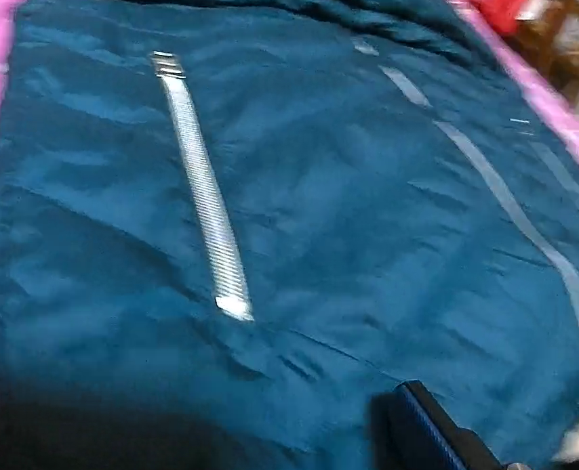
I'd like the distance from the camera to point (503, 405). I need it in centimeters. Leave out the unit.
13

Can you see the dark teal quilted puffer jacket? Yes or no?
yes

